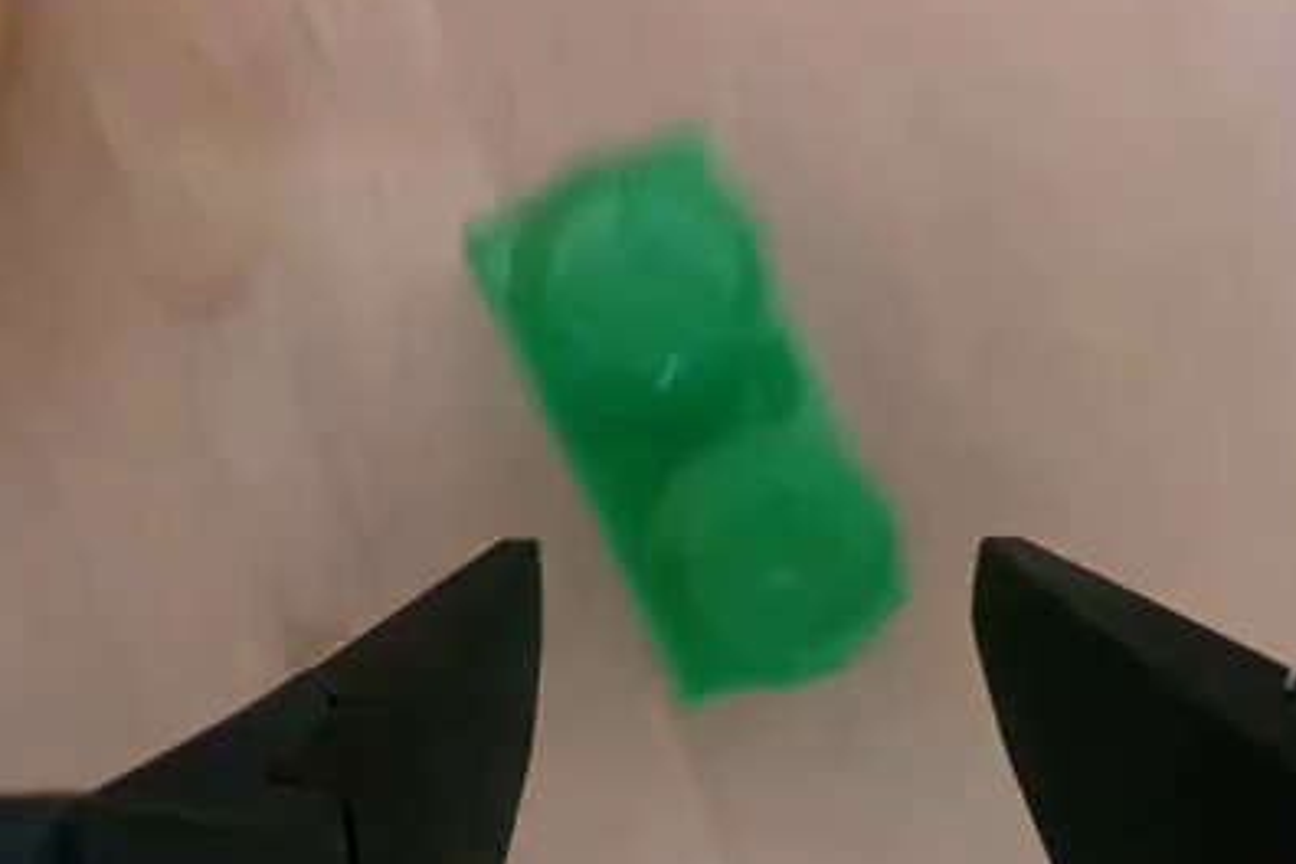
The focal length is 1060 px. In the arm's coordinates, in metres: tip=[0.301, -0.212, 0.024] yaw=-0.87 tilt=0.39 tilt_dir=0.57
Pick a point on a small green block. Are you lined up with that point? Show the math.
Small green block: at (695, 417)
Spot straight below the gripper: (750, 565)
Error right in the picture: about -0.006 m
Error up in the picture: about 0.016 m
Picture right, in the arm's axes = (cos(yaw), sin(yaw)) = (cos(-0.87), sin(-0.87)) = (0.645, -0.764)
Picture up, in the arm's axes = (-sin(yaw), cos(yaw)) = (0.764, 0.645)
Move = error right * picture right + error up * picture up = -0.006 * (0.645, -0.764) + 0.016 * (0.764, 0.645) = (0.008, 0.015) m
Target = tip + move = (0.301, -0.212) + (0.008, 0.015) = (0.309, -0.197) m
Length of the move = sqrt(0.008^2 + 0.015^2) = 0.017 m
Lined up (within 0.02 m)? 0.017 < 0.02, so yes
